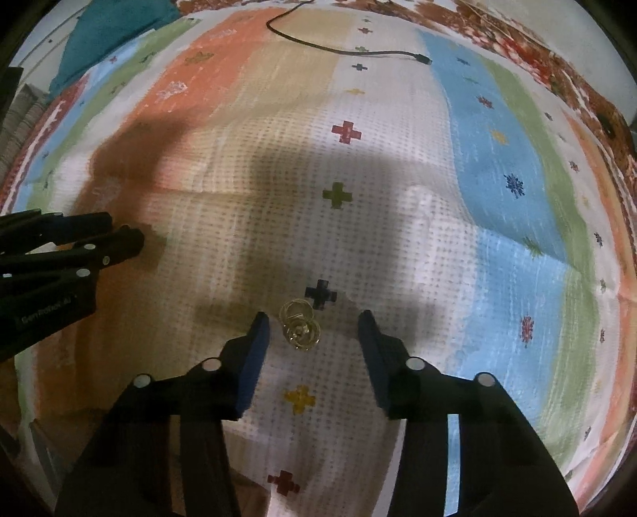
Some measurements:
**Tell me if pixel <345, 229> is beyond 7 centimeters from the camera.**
yes

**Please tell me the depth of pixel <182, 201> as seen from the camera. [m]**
approx. 0.138 meters

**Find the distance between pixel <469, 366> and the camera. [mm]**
approx. 110 millimeters

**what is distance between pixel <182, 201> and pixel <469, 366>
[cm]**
approx. 20.1 centimeters

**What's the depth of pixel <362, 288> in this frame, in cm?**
approx. 12.4 centimeters

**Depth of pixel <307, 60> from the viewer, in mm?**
approx. 184 millimeters

